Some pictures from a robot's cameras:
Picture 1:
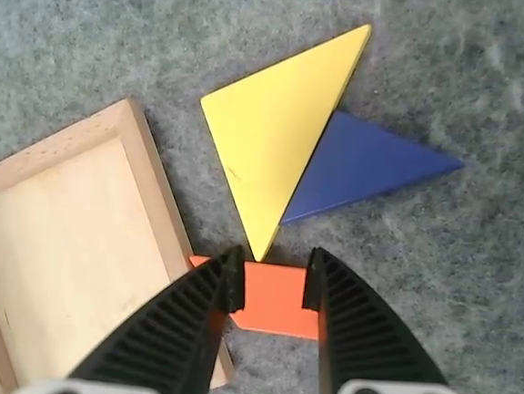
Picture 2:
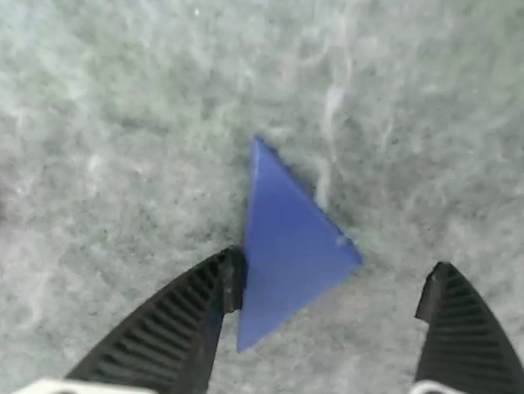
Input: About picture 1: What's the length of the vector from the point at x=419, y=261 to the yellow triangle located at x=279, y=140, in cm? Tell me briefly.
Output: Around 6.8 cm, point to point.
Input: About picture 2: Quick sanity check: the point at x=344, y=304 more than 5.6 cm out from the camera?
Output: Yes
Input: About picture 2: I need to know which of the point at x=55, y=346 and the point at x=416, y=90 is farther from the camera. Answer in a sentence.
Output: The point at x=55, y=346 is the more distant one.
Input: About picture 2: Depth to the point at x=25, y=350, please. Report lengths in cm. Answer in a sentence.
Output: That's 13.3 cm.
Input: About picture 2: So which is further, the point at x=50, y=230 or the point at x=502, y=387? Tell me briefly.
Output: Farther: the point at x=50, y=230
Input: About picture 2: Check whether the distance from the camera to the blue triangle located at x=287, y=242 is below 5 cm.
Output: No
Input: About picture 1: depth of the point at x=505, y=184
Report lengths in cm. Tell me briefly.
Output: Estimated at 14.3 cm.
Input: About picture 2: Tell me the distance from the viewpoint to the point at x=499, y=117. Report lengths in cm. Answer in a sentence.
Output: The camera is 11.2 cm from the point at x=499, y=117.
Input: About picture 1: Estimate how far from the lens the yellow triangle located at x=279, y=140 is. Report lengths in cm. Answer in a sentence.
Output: It's roughly 15.6 cm from the lens.
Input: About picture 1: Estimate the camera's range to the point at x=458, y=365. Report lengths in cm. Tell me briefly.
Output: Maybe 15.1 cm.
